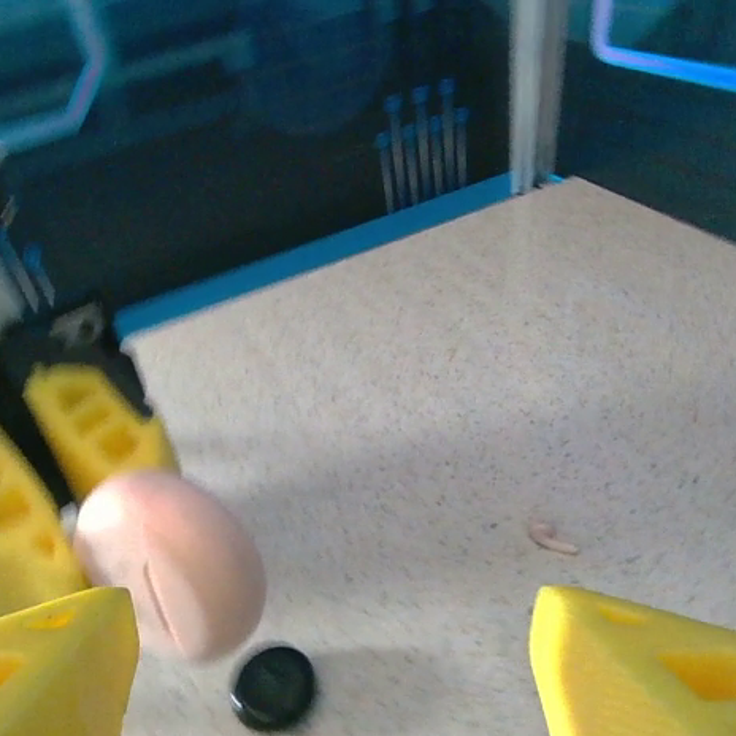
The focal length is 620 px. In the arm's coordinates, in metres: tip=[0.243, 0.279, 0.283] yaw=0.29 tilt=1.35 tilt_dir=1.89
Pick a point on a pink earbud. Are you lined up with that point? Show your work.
Pink earbud: pixel (552, 536)
Where the gripper would land if lowered straight down: below the image
Error right in the image ≈ 0.106 m
Error up in the image ≈ 0.204 m
Image right, in the arm's axes = (cos(yaw), sin(yaw)) = (cos(0.29), sin(0.29)) = (0.958, 0.286)
Image up, in the arm's axes = (-sin(yaw), cos(yaw)) = (-0.286, 0.958)
Move = error right · image right + error up · image up = 0.106 · (0.958, 0.286) + 0.204 · (-0.286, 0.958) = (0.043, 0.226) m
Goal = tip + move = (0.243, 0.279) + (0.043, 0.226) = (0.286, 0.505) m
Distance to move = √(0.043² + 0.226²) = 0.230 m
Lined up (within 0.02 m)? 0.230 ≥ 0.02, so no
